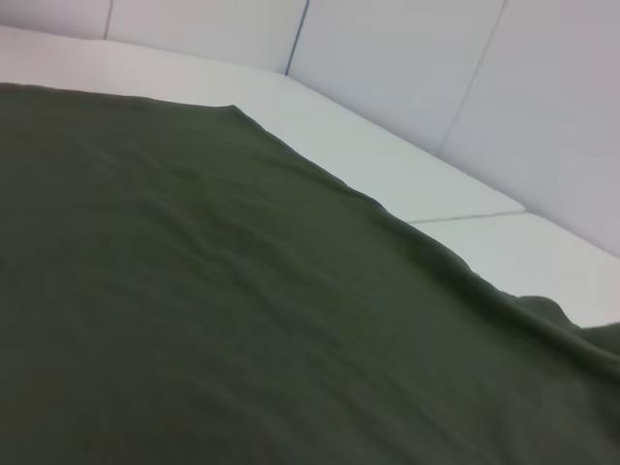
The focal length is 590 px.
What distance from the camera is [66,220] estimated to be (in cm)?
39.0

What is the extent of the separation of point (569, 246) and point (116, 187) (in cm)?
58.2

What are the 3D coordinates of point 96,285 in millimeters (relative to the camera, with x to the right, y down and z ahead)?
(-118, 28, 339)

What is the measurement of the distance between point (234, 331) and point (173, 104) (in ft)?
1.439

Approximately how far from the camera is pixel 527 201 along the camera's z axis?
885 millimetres

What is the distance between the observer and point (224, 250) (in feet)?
1.406

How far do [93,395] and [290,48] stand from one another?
1005 mm

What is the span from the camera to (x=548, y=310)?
520mm

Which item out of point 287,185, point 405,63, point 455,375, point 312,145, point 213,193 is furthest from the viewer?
point 405,63

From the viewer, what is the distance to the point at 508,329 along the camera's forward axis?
1.518ft

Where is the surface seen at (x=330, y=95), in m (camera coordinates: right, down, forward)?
(0.053, -0.269, 1.124)

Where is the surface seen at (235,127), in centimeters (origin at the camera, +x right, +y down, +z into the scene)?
(-8.0, -13.1, 70.6)

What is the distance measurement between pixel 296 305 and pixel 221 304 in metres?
0.055

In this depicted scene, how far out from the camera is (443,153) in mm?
977

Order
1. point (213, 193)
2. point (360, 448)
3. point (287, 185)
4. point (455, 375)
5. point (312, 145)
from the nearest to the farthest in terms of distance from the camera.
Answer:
1. point (360, 448)
2. point (455, 375)
3. point (213, 193)
4. point (287, 185)
5. point (312, 145)

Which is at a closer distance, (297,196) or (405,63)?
(297,196)

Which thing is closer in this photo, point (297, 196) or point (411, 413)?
point (411, 413)

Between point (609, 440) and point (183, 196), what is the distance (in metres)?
0.351

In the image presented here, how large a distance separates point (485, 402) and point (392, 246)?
0.671 feet

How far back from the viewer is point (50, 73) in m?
0.671

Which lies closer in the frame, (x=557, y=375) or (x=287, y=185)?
(x=557, y=375)

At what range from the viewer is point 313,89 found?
1149mm

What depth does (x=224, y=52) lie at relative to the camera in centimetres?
107.3
